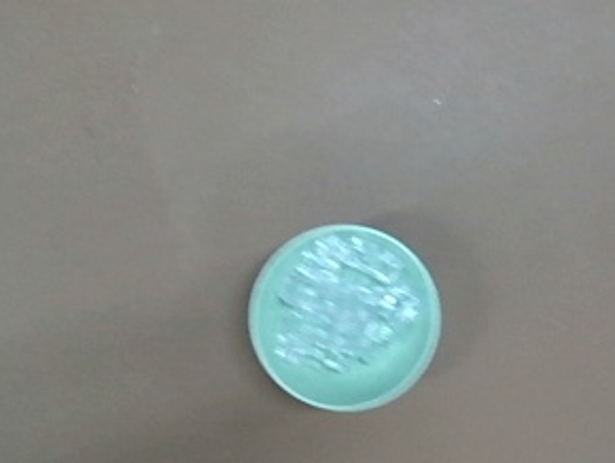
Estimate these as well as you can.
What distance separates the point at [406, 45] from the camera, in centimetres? 63.1 cm
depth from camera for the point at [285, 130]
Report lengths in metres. 0.640 m
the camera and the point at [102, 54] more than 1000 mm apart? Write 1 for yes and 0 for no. 0
